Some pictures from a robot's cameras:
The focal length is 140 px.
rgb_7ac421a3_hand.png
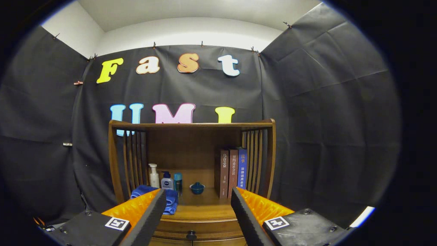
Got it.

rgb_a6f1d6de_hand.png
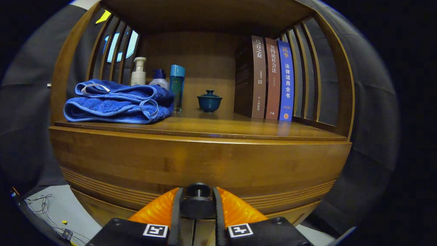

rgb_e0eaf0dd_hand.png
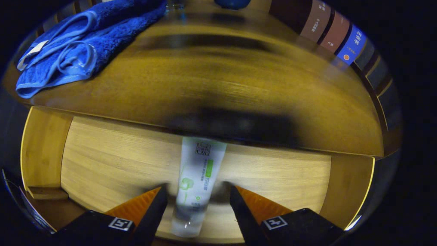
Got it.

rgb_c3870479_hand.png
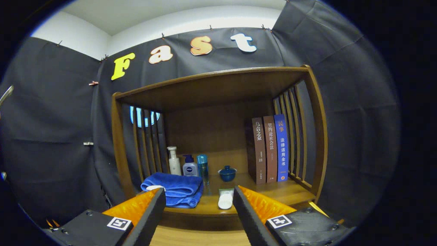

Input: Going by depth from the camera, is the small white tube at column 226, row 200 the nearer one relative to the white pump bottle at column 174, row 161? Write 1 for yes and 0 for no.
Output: 1
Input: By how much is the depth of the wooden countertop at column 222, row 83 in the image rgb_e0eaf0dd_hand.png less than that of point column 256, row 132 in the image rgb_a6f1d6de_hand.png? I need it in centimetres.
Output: 9.3 cm
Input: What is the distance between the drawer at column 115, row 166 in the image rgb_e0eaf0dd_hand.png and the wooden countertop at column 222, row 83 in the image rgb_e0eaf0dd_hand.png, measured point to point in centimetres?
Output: 17.2 cm
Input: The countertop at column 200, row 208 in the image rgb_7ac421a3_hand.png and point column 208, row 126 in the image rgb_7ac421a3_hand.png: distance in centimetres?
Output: 37.6 cm
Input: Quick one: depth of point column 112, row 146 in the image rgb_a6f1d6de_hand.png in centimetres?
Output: 12.2 cm
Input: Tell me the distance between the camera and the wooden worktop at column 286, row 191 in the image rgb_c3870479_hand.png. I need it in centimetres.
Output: 34.2 cm
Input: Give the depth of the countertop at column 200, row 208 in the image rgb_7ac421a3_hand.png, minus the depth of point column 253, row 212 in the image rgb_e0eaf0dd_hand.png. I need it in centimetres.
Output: 37.7 cm
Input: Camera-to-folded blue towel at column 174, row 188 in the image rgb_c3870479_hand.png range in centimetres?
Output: 34.0 cm
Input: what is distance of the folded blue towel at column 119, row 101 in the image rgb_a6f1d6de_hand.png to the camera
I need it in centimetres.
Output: 16.2 cm
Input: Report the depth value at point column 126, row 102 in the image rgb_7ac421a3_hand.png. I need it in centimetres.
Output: 100.9 cm
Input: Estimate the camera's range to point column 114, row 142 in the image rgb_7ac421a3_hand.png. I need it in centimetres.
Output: 37.9 cm
